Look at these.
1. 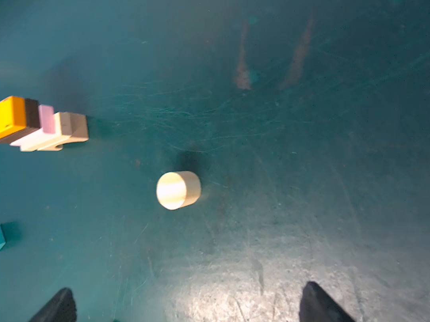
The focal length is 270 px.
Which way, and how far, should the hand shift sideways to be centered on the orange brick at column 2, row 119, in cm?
17.1 centimeters to the left.
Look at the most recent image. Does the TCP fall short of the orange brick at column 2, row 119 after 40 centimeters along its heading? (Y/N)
N.
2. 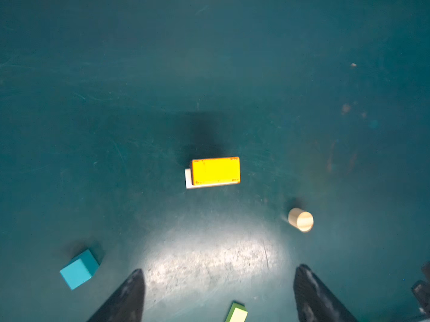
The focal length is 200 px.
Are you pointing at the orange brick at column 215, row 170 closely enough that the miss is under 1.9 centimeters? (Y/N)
N.
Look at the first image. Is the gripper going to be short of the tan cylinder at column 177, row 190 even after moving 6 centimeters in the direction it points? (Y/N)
Y.
